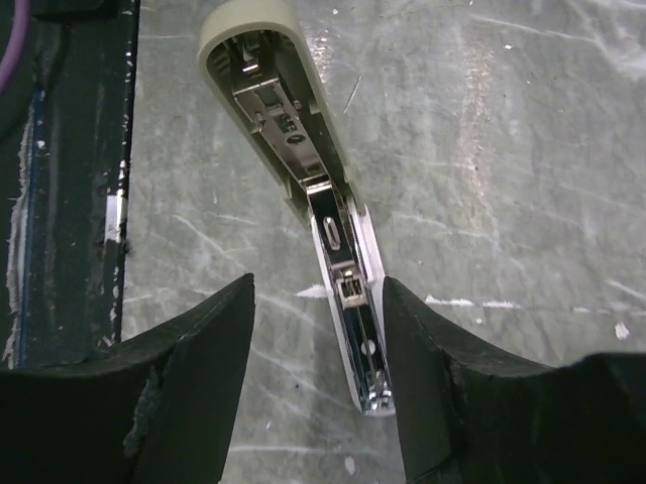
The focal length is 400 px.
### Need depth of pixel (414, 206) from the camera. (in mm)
197

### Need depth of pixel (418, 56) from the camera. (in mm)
200

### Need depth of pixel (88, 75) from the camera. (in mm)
235

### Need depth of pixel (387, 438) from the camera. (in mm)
195

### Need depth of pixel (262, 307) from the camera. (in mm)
210

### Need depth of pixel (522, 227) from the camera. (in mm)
187

